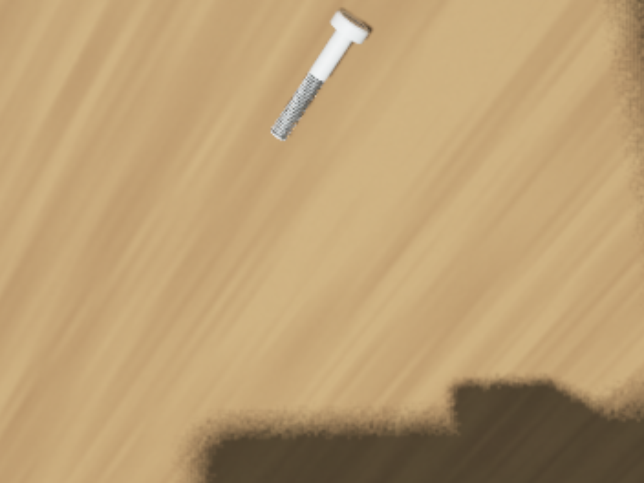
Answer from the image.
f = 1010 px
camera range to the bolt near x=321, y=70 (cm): 15.1
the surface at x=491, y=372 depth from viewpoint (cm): 18.1
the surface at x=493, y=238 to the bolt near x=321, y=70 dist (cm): 4.2
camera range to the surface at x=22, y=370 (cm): 18.1
